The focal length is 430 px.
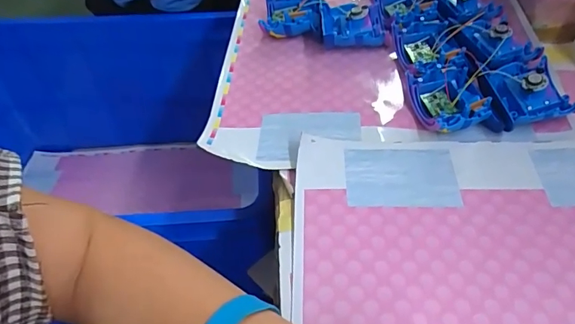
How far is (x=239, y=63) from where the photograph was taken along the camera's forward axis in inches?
21.96

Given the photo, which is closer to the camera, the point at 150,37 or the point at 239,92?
the point at 239,92

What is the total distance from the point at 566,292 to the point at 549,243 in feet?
0.150

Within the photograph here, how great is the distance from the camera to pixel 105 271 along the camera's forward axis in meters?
0.289

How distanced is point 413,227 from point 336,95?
0.185 metres

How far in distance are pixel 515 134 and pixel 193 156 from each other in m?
0.767

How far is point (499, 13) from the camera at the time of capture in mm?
560

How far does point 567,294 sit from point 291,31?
0.422 m

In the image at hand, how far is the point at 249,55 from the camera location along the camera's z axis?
1.861 feet

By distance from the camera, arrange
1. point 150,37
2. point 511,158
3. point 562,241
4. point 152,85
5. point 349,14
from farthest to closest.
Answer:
1. point 152,85
2. point 150,37
3. point 349,14
4. point 511,158
5. point 562,241

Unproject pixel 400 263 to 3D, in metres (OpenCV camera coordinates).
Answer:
(0.096, 0.086, 0.356)

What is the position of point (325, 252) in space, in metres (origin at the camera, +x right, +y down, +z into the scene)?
(0.033, 0.077, 0.364)

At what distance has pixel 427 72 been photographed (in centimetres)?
47.4

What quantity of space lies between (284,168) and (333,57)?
0.187m

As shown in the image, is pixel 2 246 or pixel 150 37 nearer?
pixel 2 246

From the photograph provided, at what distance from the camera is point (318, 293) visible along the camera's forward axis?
0.341 metres

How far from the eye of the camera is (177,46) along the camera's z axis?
34.58 inches

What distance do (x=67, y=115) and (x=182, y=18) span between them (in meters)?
0.379

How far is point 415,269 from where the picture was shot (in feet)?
1.155

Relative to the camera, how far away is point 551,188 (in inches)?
15.57

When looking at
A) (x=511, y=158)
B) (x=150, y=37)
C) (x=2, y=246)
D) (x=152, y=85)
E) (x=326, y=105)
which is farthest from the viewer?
(x=152, y=85)

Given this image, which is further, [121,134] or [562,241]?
[121,134]

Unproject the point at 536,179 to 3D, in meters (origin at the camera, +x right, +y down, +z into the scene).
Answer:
(0.246, 0.017, 0.402)
